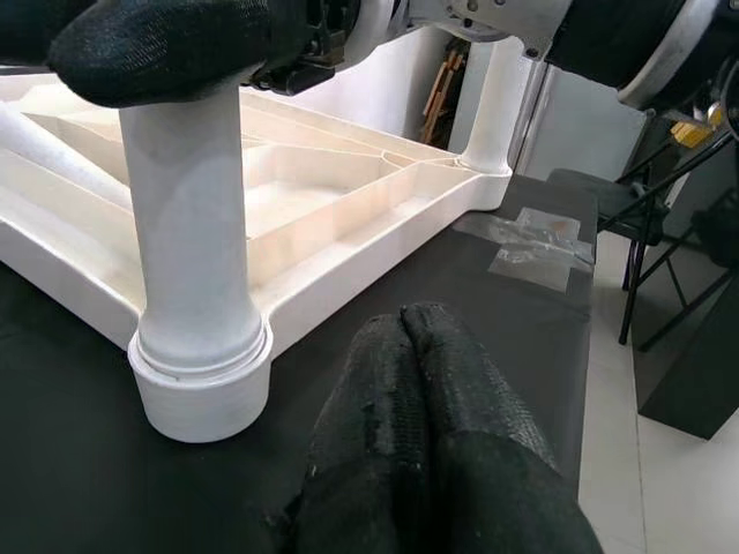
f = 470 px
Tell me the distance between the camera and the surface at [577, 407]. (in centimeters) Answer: 27.8 cm
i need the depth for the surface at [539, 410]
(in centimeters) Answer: 27.4 cm
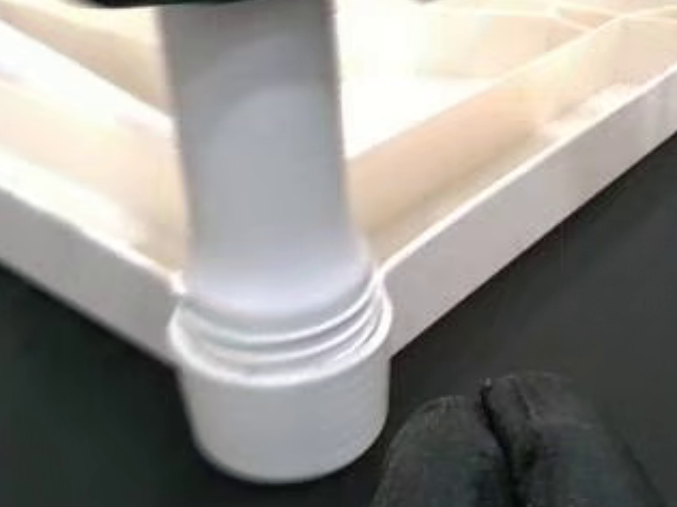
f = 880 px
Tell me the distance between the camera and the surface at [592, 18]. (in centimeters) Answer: 50.4 cm
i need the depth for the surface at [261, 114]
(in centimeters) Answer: 19.2 cm
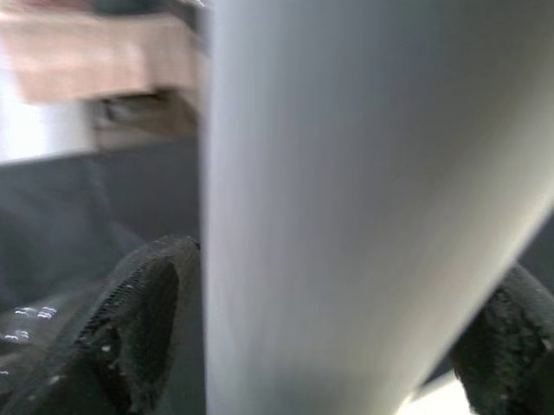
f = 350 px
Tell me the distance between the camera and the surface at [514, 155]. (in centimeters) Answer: 4.7 cm
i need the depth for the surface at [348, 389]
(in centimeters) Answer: 6.5 cm
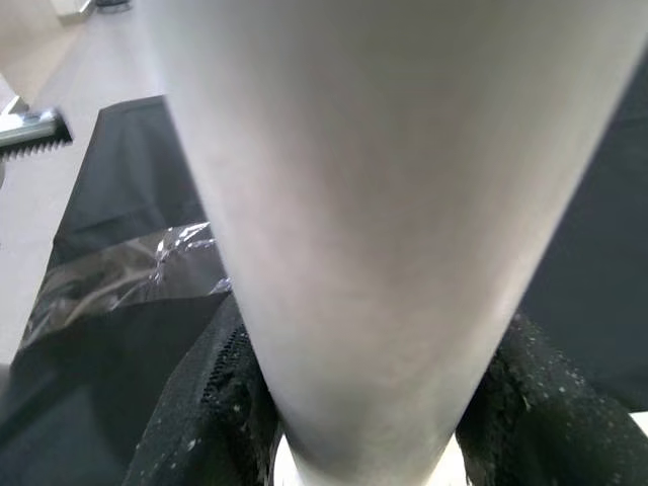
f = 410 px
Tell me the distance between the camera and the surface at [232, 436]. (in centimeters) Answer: 5.8 cm
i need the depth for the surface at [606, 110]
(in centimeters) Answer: 4.2 cm
